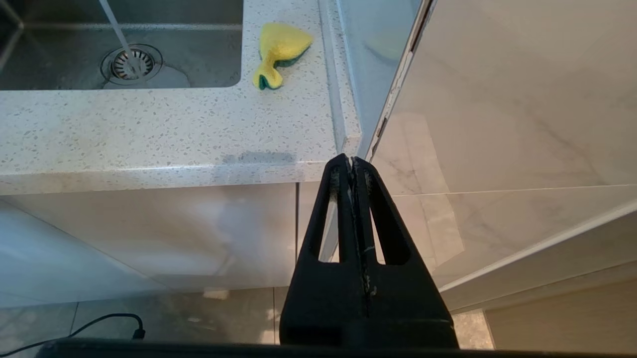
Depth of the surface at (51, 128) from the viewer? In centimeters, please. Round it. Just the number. 29
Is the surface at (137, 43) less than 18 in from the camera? No
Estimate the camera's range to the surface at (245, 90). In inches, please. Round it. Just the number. 13
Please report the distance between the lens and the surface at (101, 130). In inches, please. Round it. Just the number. 12
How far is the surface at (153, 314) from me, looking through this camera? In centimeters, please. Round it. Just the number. 93
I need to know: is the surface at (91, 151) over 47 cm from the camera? No
